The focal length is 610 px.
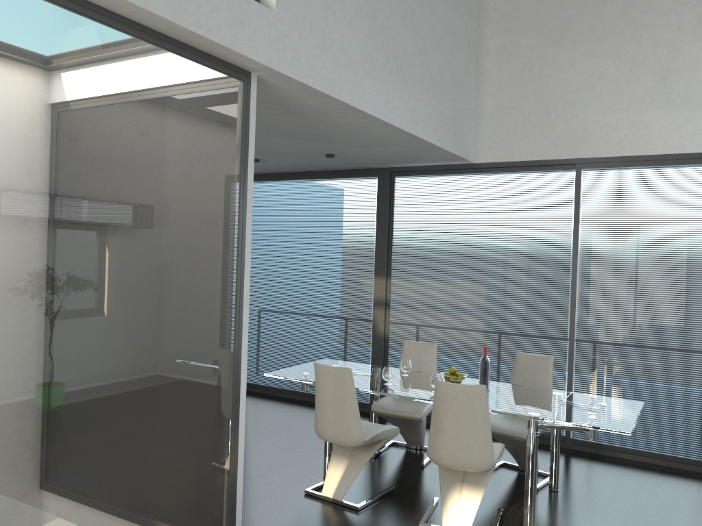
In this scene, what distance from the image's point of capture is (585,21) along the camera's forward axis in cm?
562

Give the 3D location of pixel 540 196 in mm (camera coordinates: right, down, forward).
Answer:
(1818, -641, 5831)

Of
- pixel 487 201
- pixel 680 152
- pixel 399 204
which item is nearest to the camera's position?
pixel 680 152

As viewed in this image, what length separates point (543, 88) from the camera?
5.80 meters

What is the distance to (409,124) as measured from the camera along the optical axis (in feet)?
15.6

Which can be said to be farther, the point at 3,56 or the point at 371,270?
the point at 371,270

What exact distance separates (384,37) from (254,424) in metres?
3.85

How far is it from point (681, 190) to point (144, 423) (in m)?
4.70

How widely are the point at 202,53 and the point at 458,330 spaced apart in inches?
160

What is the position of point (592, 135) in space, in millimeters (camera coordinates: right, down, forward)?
(2216, -1172, 5575)

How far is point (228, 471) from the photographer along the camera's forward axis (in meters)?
3.29

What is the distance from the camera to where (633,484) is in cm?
478

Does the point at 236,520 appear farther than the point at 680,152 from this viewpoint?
No

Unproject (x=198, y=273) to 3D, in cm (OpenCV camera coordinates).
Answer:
(-76, 5, 304)

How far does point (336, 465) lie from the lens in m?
4.37

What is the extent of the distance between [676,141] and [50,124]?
4.94 meters

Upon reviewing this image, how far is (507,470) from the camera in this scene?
4.99m

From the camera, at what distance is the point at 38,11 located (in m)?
2.27

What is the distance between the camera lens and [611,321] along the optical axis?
5484 mm

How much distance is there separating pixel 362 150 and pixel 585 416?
3011 mm

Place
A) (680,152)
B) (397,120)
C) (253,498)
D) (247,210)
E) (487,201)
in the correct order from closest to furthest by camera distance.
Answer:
1. (247,210)
2. (253,498)
3. (397,120)
4. (680,152)
5. (487,201)

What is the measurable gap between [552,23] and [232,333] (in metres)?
4.44
